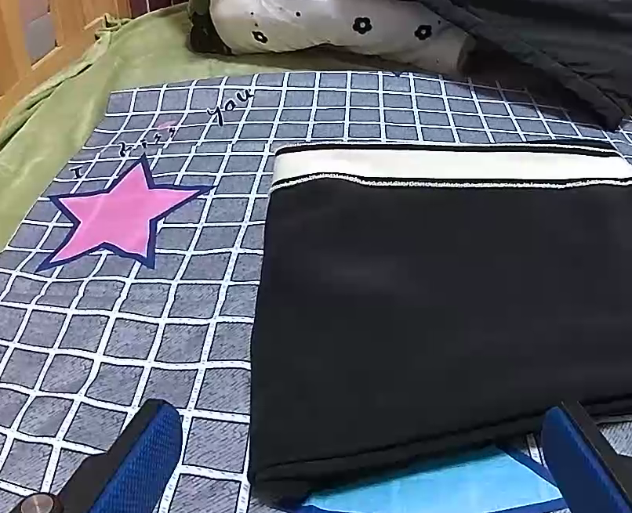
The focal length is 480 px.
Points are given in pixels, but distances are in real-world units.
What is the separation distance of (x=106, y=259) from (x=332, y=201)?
21.0 centimetres

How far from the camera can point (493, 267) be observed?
31.6 cm

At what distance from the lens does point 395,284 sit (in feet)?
1.025

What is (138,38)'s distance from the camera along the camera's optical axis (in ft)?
2.961

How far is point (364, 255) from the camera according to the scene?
1.094 ft

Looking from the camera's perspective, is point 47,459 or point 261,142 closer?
point 47,459

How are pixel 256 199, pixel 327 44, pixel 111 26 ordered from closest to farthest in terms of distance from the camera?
1. pixel 256 199
2. pixel 327 44
3. pixel 111 26

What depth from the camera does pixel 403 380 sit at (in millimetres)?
257

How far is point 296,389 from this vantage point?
263 mm

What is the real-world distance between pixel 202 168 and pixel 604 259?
0.396 metres

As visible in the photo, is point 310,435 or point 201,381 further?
point 201,381

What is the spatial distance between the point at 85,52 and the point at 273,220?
0.812 m

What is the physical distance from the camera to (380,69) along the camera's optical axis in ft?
2.247

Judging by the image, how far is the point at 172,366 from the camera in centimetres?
31.7

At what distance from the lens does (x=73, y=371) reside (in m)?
0.312

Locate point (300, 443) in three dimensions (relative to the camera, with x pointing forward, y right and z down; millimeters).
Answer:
(237, -9, 97)

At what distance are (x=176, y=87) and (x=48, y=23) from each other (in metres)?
0.416

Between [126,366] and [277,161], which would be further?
[277,161]

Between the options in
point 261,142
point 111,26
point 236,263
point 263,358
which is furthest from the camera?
point 111,26

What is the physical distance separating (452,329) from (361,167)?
169mm

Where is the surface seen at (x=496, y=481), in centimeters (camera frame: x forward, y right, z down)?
(23.7, 10.0, 12.7)

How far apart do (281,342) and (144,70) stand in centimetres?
65.9

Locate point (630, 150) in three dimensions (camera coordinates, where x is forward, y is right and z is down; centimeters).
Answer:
(51.2, 39.8, -14.1)
